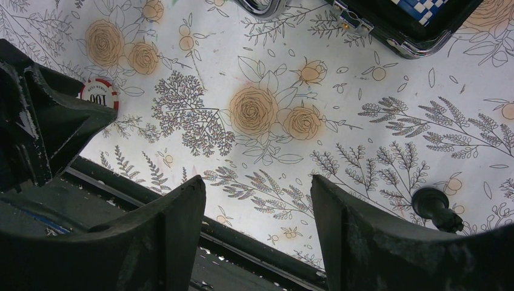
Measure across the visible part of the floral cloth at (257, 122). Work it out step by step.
True size ≈ 18.4 cm
Endpoints: (257, 20), (257, 239)
Size in pixels = 239 - 20 = 219 px
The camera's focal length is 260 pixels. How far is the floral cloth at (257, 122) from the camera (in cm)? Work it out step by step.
Distance = focal length × true size / size in pixels = 260 × 18.4 / 219 = 21.8 cm
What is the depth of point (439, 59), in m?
0.177
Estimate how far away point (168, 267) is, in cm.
8.9
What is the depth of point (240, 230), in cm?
24.0
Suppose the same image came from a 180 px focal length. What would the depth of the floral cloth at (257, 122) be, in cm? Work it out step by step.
Distance = focal length × true size / size in pixels = 180 × 18.4 / 219 = 15.1 cm
